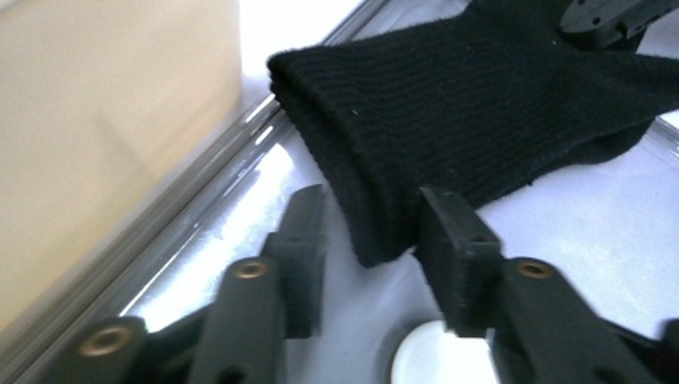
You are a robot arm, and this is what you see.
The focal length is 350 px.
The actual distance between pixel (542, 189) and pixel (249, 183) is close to 4.4in.
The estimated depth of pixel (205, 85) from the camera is 3.9in.
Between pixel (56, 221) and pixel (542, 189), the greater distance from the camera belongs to pixel (542, 189).
